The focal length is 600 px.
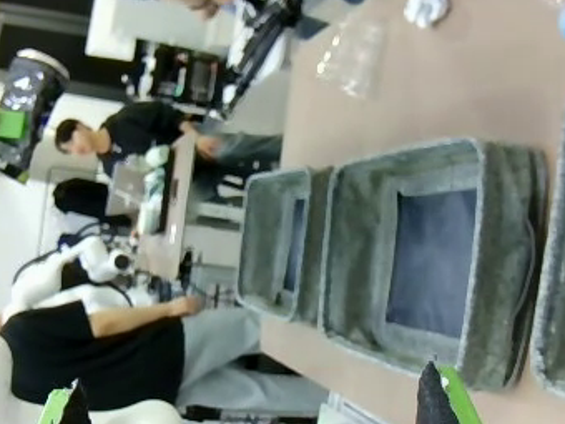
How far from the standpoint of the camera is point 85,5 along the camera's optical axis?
6.002 m

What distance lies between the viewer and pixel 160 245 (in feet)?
8.285

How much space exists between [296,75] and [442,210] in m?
0.602

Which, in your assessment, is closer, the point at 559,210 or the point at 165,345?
the point at 559,210

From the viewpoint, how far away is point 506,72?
0.590m

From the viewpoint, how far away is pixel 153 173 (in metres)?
2.606

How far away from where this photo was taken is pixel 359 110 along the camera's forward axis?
90.2cm

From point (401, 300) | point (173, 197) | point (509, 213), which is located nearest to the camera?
point (509, 213)

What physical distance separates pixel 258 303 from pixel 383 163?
0.423m

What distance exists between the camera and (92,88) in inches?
235.29

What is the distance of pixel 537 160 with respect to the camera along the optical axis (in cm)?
52.8

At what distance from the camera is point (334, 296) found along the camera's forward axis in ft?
2.439

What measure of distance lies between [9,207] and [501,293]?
5.867m

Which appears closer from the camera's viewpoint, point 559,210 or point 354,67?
point 559,210

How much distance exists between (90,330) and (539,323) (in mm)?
1532

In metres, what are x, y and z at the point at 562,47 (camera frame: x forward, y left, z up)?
(0.515, -0.263, 0.153)

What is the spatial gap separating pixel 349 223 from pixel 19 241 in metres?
5.535

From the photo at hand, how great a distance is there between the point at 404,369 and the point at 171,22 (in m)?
5.121

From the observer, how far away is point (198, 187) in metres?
2.755

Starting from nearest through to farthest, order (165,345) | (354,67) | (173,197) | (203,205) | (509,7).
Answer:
(509,7)
(354,67)
(165,345)
(173,197)
(203,205)

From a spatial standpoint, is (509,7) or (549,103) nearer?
(549,103)

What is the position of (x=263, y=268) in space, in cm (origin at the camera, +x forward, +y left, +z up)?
(108.6, 3.4, -10.1)

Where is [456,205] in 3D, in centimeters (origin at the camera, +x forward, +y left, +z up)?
(63.8, -18.7, 0.8)
